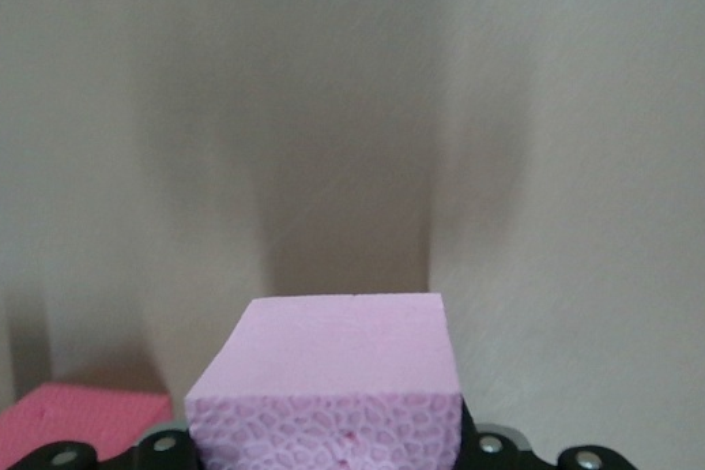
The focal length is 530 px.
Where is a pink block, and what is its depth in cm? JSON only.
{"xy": [324, 410], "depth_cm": 11.3}
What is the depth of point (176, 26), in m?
0.20
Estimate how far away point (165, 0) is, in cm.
19.4
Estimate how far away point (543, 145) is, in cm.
19.0
